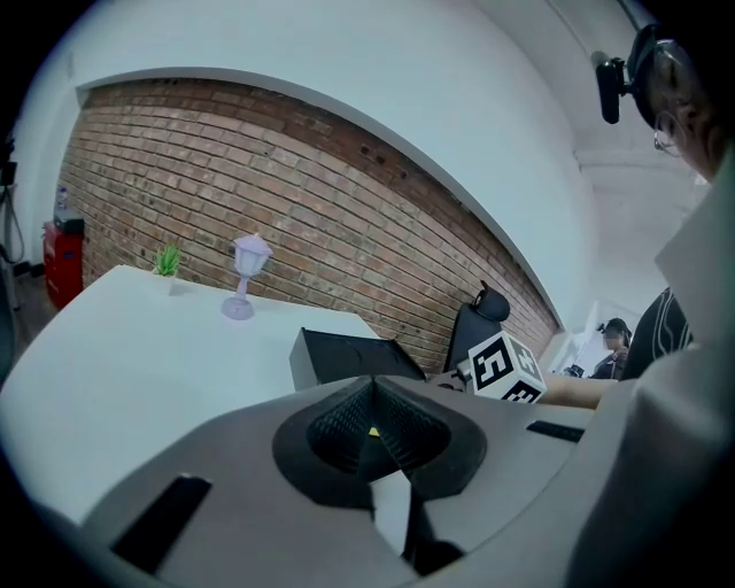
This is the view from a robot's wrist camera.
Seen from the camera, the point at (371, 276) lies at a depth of 759 mm.
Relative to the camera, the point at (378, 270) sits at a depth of 758 mm.
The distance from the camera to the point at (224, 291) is 388 mm.
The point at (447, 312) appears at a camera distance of 951 mm.
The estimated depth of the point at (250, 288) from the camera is 642 mm.
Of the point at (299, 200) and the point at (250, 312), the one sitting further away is the point at (299, 200).
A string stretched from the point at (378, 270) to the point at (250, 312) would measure 531 mm.
